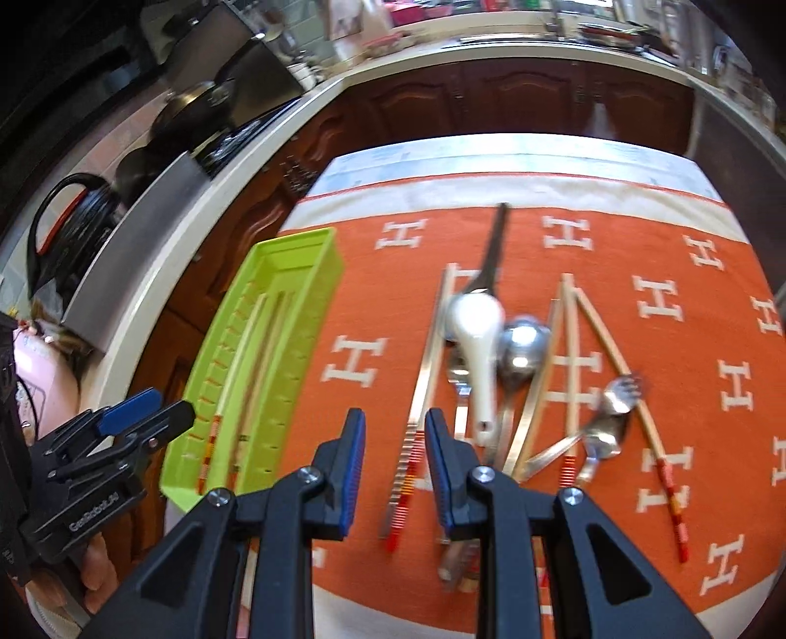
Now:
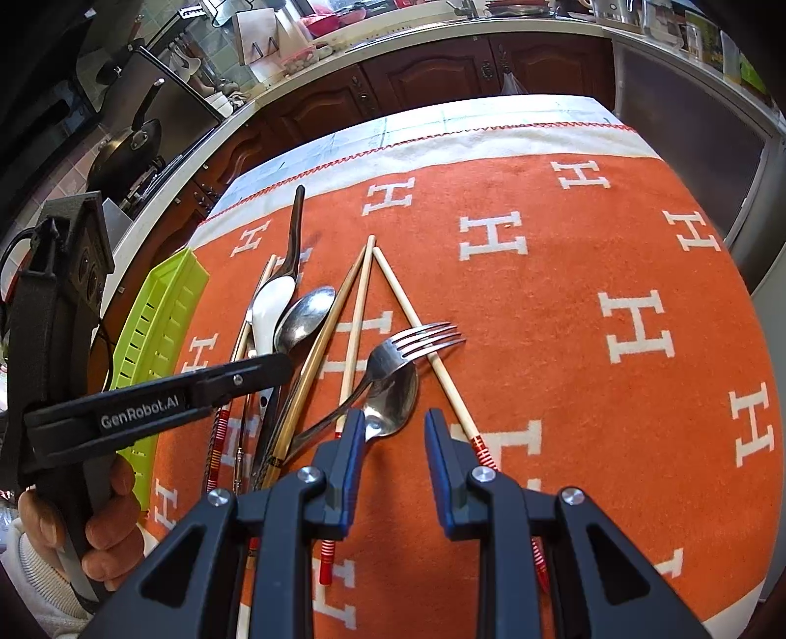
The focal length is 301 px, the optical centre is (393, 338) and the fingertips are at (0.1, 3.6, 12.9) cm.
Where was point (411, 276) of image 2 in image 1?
[608, 323]
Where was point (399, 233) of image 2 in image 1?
[588, 277]
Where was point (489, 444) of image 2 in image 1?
[667, 462]
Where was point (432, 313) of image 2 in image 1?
[630, 361]
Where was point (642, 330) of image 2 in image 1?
[738, 390]
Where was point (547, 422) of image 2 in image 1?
[693, 448]
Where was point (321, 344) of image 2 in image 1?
[544, 374]
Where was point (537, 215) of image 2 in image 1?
[684, 287]
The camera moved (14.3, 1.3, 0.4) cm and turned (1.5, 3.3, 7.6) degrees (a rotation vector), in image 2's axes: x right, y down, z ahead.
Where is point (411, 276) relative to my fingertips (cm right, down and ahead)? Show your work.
Same point in image 1: (608, 323)
Lens distortion: too large to triangulate
Depth: about 19.7 cm
Right of the camera = (x - centre x) * depth / focal length = (411 - 393) * 19.7 / 301 = 1.2 cm
Down from the camera = (y - centre y) * depth / focal length = (276 - 338) * 19.7 / 301 = -4.1 cm
Offset = (right, down, depth) - fingertips = (1.2, -4.1, 19.7) - (0.1, 3.6, 12.9) = (1.1, -7.7, 6.8) cm
If I closed now, would that point be between the fingertips? no
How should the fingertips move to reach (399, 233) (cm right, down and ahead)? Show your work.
Same point in image 1: (588, 277)
Lens distortion: too large to triangulate
Depth: about 22.2 cm
Right of the camera: about 0.4 cm
Down from the camera: about -8.1 cm
Offset = (right, down, depth) - fingertips = (0.4, -8.1, 22.2) - (0.1, 3.6, 12.9) = (0.3, -11.7, 9.3) cm
If I closed now, would that point be between the fingertips? no
